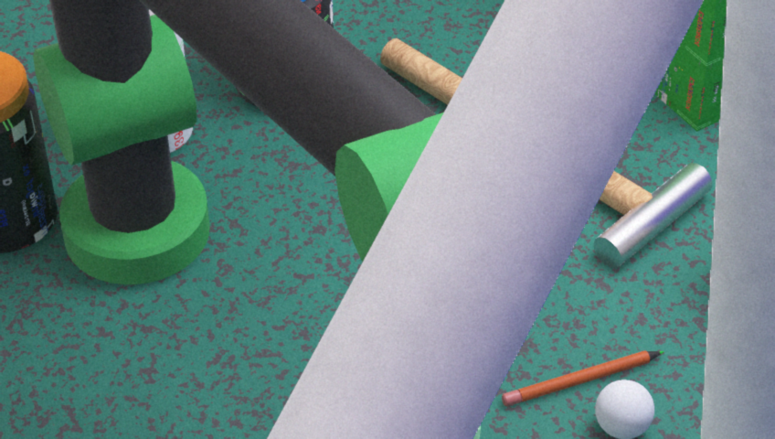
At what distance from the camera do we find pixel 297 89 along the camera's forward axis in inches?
40.15

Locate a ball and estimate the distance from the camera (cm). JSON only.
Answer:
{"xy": [624, 409], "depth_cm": 120.8}

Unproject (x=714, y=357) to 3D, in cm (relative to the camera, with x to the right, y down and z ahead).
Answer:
(15.5, 6.5, 86.1)

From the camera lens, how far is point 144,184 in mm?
1302

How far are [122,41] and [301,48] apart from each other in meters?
0.229

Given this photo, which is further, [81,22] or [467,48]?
[467,48]

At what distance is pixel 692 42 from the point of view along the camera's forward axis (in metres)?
1.406

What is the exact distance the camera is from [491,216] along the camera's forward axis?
1.588ft

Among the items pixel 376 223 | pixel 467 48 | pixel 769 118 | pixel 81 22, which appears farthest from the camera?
pixel 467 48

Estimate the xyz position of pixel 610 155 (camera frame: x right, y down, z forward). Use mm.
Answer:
(61, -18, 500)

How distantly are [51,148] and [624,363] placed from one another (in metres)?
0.495

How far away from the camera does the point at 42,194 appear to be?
1347 millimetres

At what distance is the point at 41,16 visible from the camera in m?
1.566

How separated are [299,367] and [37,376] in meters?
0.185

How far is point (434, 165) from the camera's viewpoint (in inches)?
19.51

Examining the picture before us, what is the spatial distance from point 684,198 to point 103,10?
464 millimetres

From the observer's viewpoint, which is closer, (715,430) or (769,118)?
(769,118)

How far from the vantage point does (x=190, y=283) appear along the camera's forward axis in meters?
1.342
